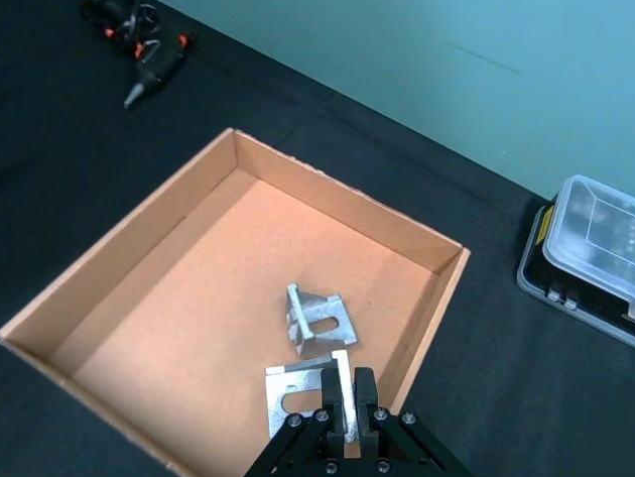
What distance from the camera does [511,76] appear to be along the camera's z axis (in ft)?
1.852

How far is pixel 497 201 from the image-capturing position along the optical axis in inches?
13.84

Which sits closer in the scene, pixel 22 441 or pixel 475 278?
pixel 22 441

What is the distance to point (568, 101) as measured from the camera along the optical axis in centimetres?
54.3

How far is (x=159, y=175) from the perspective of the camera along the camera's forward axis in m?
0.327

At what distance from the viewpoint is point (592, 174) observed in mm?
593

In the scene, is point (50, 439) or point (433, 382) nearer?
point (50, 439)

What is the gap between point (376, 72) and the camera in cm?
69.3

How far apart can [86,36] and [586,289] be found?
1.694 feet

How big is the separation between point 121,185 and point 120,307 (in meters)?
0.109

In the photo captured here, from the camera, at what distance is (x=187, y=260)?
283 mm

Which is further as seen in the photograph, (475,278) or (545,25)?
(545,25)

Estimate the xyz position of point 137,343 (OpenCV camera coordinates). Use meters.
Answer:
(-0.113, 0.066, 0.248)

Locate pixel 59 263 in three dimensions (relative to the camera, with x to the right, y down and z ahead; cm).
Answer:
(-18.0, 1.8, 27.5)

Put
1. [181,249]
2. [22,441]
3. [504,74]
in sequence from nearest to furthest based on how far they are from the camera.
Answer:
[22,441] → [181,249] → [504,74]

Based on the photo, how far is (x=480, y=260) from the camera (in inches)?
12.41

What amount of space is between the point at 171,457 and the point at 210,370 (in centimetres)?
5.0

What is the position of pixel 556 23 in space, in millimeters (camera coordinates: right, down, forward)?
(298, -268, 492)

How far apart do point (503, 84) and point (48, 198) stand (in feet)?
1.924

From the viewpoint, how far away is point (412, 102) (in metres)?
0.692

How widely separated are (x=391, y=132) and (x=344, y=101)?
0.060 m

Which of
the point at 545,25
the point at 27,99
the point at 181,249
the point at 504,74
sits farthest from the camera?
the point at 504,74

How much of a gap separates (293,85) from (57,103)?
220mm
